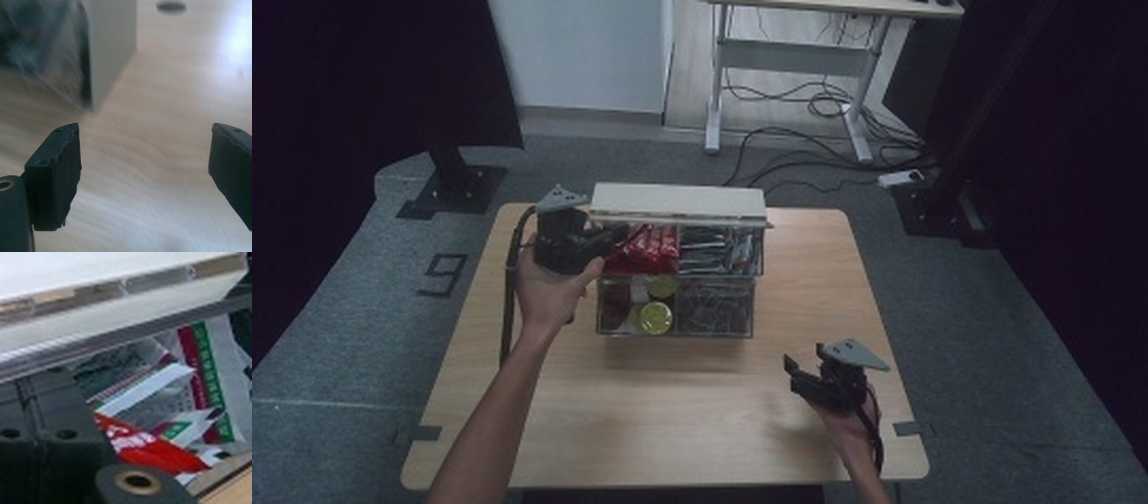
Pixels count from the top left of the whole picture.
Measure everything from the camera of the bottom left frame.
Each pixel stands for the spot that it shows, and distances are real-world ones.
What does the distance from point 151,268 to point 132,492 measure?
17.9 cm

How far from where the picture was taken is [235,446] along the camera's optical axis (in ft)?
0.833

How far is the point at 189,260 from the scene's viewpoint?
0.262m

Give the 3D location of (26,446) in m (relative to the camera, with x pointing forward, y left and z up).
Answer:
(0.086, 0.016, -0.011)

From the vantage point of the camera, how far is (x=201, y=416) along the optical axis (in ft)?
0.814

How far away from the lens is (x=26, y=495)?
0.087 metres

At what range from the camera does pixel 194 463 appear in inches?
6.45

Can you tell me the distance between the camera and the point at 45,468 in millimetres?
86

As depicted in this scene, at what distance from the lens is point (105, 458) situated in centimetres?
9.0

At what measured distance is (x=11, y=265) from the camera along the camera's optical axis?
0.660ft

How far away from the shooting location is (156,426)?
237 mm

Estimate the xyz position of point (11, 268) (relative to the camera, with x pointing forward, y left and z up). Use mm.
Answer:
(200, 43, 42)

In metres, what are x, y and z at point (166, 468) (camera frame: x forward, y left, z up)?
(0.156, -0.010, -0.025)
